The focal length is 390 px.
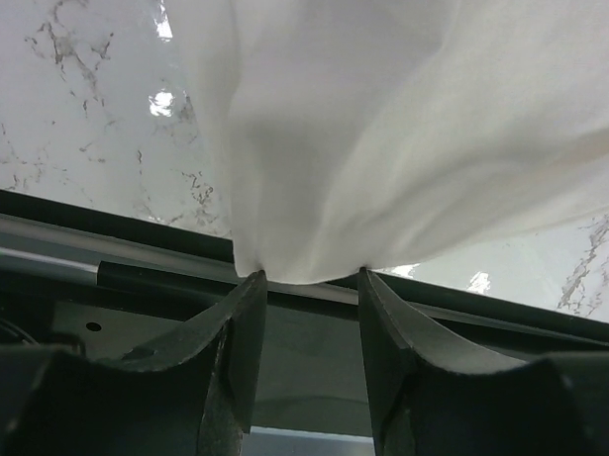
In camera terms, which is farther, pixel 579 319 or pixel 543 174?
pixel 579 319

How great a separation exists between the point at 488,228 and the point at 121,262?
0.501 feet

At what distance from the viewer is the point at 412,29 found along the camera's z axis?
0.11 meters

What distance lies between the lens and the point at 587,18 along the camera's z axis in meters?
0.11

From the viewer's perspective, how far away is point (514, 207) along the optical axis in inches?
5.76

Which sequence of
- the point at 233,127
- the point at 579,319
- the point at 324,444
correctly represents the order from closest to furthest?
the point at 233,127 → the point at 579,319 → the point at 324,444

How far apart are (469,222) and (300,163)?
71 mm

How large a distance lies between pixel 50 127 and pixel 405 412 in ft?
0.43

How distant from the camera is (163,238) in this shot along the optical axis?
15.6cm

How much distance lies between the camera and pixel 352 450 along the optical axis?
11.26 inches

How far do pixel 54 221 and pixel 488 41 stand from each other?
0.16 m

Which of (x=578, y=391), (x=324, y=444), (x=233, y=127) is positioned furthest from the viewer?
(x=324, y=444)

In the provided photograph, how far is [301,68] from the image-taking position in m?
0.11

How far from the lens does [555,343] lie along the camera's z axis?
0.713ft

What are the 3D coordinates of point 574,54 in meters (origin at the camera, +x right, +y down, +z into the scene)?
(0.082, -0.052, 0.115)

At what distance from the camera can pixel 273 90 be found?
0.12 m

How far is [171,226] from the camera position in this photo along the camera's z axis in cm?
15.0

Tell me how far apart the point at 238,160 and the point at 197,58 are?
34 millimetres

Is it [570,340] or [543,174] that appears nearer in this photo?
[543,174]

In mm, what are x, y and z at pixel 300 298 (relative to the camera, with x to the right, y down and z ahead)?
(-2, 33, 184)

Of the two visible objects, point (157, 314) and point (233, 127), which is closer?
point (233, 127)

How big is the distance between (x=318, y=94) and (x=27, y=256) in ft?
0.43

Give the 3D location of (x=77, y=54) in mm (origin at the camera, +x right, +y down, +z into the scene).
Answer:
(-64, -49, 110)
